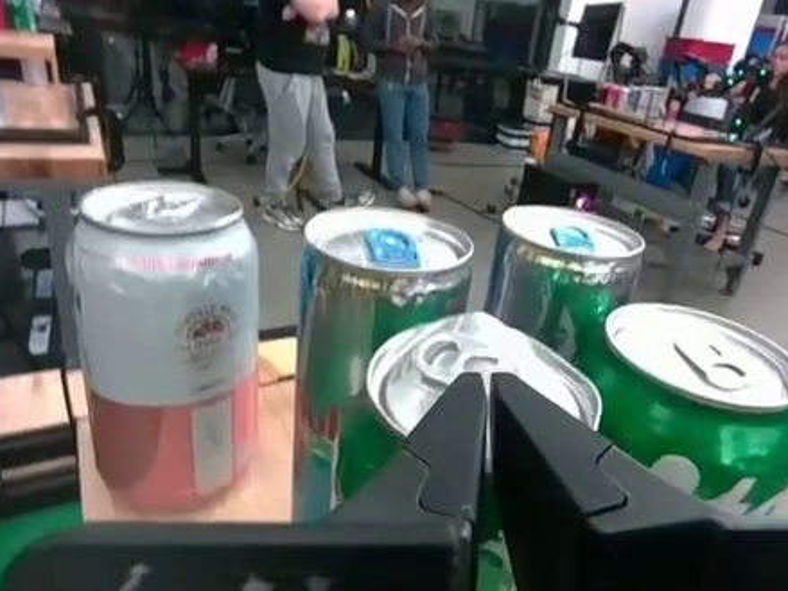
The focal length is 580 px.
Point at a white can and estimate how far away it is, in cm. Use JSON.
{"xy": [164, 246], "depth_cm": 19.0}
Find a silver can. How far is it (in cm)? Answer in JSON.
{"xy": [566, 255], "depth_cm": 19.3}
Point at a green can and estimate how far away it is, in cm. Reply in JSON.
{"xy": [702, 387], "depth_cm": 14.4}
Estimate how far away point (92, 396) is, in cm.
21.5
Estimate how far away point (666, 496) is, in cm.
6.2
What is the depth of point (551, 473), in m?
0.07
